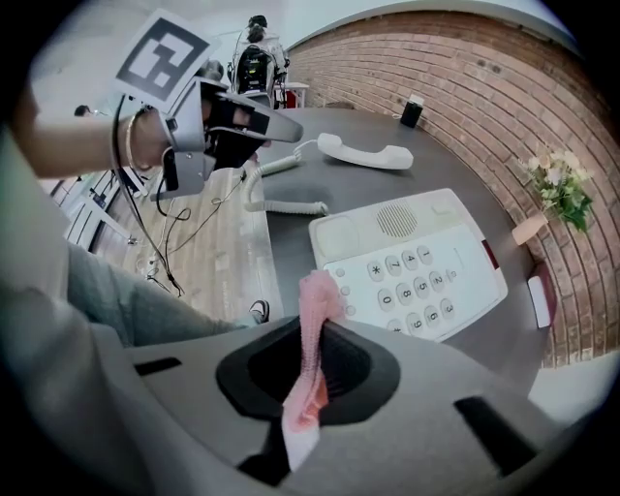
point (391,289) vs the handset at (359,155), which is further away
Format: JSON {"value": "handset at (359,155)"}
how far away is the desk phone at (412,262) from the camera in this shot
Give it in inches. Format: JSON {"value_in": 5.0}
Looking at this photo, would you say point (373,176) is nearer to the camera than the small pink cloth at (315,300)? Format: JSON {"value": false}
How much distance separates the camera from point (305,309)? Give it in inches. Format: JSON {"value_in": 3.6}
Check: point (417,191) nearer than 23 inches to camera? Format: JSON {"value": true}
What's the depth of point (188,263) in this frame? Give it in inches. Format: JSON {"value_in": 36.0}
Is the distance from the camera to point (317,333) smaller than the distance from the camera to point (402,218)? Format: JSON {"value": true}
